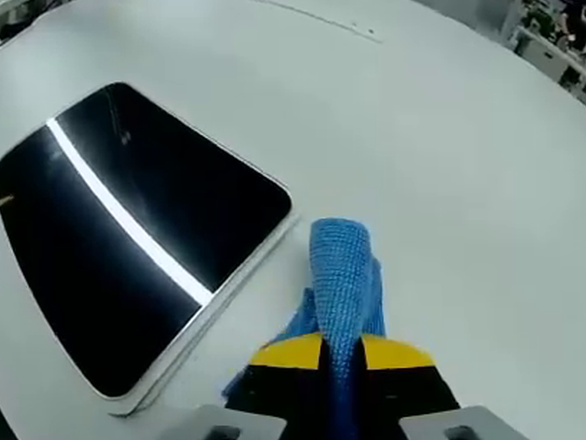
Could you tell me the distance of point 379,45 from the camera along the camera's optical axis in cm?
38.3

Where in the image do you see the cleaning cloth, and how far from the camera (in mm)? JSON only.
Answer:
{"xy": [339, 282], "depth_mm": 110}

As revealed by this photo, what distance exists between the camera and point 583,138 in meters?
0.376

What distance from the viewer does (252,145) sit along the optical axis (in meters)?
0.210

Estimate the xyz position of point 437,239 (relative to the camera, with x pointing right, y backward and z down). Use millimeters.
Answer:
(94, -182, 14)

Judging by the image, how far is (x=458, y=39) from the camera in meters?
0.537

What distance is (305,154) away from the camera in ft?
0.696

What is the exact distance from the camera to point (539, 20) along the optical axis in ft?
5.500

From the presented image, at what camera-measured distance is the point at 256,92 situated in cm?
25.3

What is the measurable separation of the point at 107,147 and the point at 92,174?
0.027 metres

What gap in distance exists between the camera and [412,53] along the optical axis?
38.5cm

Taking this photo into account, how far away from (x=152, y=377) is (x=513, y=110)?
514 millimetres

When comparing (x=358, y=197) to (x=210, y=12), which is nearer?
(x=358, y=197)

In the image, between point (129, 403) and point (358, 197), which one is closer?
point (129, 403)

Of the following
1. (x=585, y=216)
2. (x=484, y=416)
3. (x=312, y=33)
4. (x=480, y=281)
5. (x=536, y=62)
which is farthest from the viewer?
(x=536, y=62)

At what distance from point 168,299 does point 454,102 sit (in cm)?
35.7

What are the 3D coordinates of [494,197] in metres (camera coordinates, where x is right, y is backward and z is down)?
(0.171, -0.216, -0.017)

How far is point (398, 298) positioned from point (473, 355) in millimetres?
58

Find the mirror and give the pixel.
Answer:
(124, 232)
